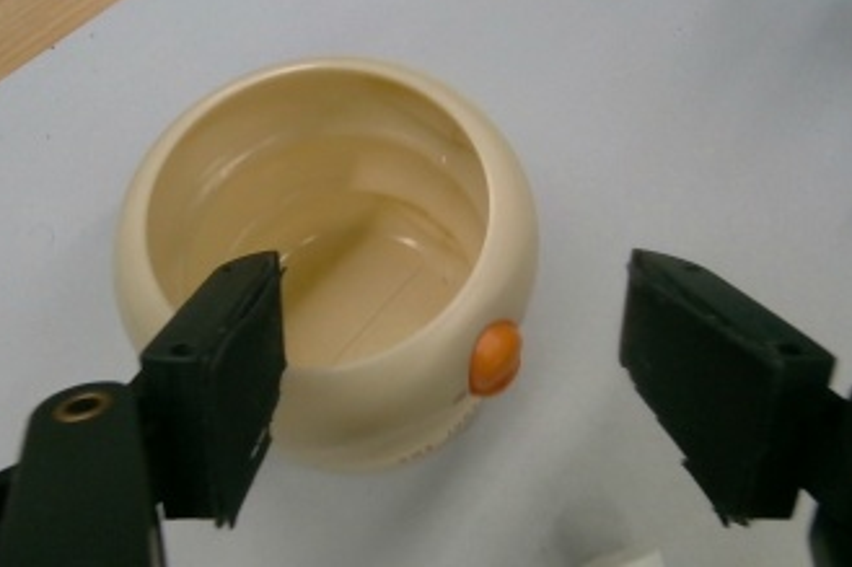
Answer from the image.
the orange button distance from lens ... 12 cm.
